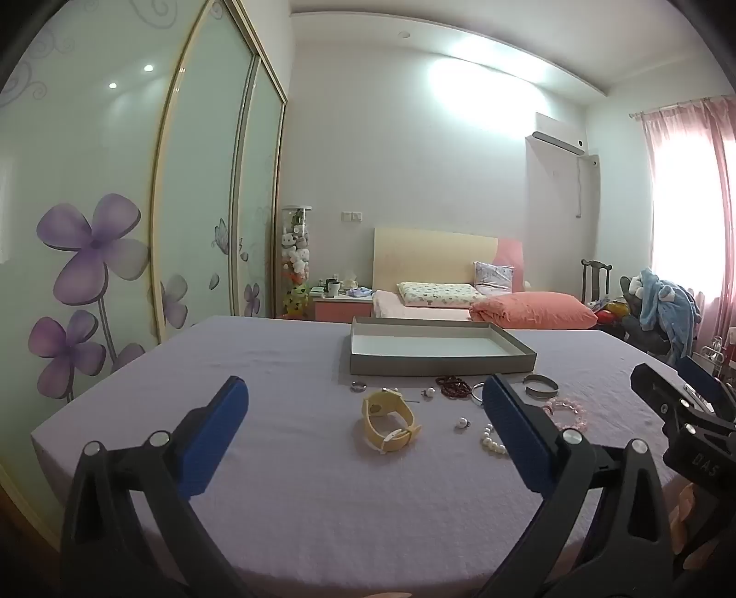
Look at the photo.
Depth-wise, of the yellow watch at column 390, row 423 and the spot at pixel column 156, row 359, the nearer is the yellow watch at column 390, row 423.
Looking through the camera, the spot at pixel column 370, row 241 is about two hundred forty-five centimetres away.
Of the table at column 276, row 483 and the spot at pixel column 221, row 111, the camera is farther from the spot at pixel column 221, row 111.
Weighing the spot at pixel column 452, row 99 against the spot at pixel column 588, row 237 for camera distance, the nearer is the spot at pixel column 452, row 99.
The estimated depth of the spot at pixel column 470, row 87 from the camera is two hundred fifteen centimetres.
